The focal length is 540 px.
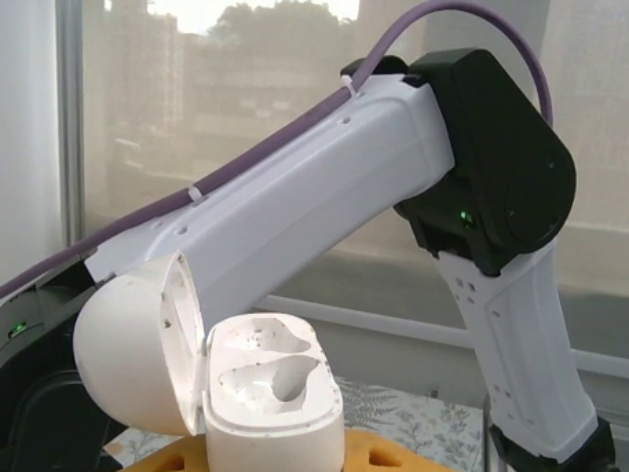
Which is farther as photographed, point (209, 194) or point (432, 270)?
point (432, 270)

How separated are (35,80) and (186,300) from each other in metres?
0.932

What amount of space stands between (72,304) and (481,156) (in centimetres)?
20.2

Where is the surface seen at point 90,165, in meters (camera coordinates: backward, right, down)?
(-0.972, -0.413, -0.130)

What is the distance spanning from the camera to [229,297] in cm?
24.1

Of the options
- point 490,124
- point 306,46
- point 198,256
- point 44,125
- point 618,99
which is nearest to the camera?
point 198,256

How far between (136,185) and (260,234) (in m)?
0.784

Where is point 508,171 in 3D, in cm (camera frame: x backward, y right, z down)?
(-28.5, 9.8, -3.2)

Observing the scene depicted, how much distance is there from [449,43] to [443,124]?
22.16 inches

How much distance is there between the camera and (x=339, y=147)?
0.254m

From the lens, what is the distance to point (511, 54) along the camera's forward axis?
2.507ft

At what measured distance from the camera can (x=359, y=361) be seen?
91.2cm

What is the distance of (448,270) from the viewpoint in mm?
364

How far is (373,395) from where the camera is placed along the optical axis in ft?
2.460

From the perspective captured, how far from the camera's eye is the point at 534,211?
0.300 metres

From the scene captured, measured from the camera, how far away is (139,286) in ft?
0.270

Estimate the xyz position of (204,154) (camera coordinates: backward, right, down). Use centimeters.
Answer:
(-91.7, -18.8, -13.8)

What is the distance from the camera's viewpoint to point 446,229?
33.3 centimetres

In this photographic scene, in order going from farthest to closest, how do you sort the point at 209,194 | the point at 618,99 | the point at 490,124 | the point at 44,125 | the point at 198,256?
the point at 44,125 → the point at 618,99 → the point at 490,124 → the point at 209,194 → the point at 198,256

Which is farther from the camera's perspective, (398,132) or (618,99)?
(618,99)

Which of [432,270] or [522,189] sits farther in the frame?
[432,270]

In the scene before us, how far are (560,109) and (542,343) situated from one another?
0.494 meters

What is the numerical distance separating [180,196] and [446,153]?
13.3 cm
